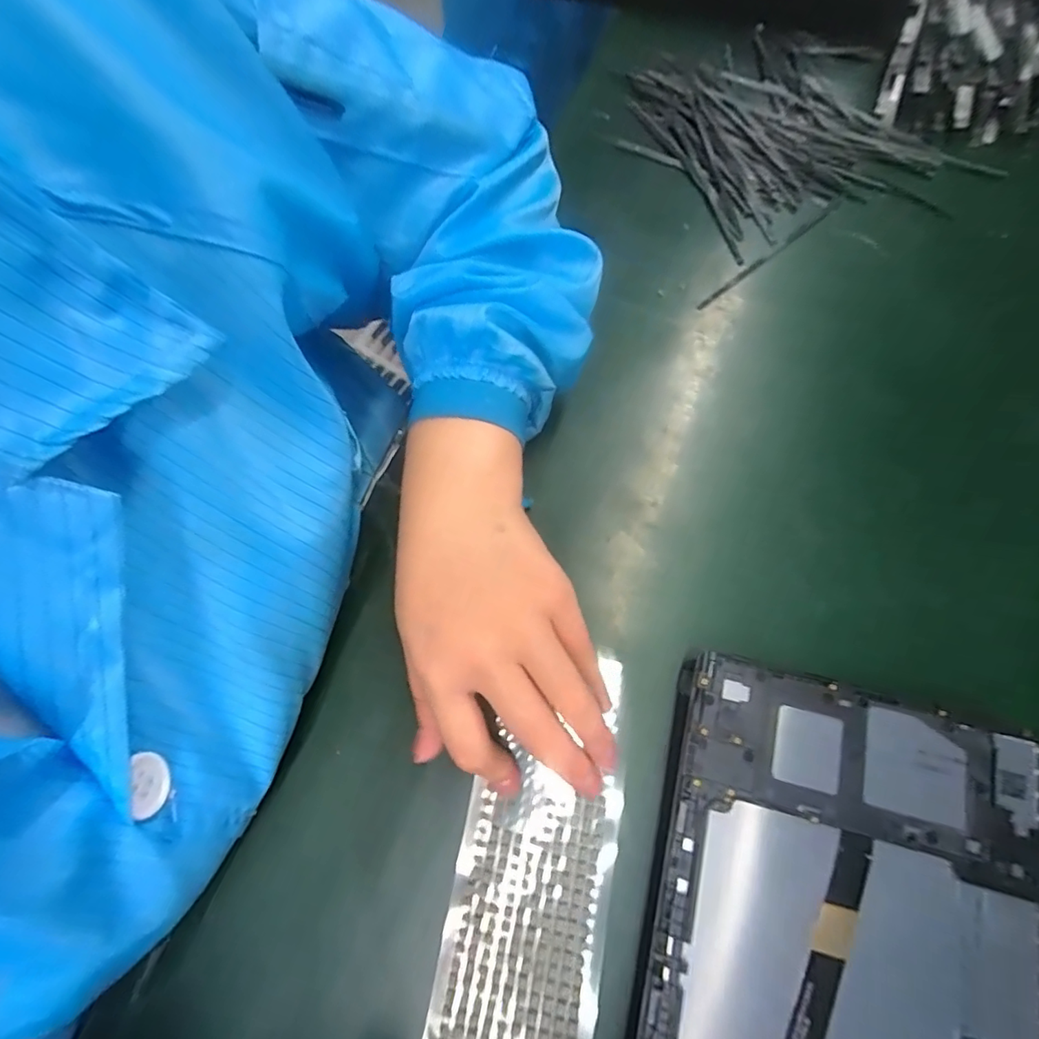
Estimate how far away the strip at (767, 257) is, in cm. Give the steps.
Endpoints: (696, 308), (837, 204)
True size ~ 11.2 cm
Size in the image = sqrt((837 - 696)**2 + (308 - 204)**2) = 175 px
Focal length ~ 520 px
Depth = focal length * true size / size in the image = 520 * 11.2 / 175 = 33.3 cm
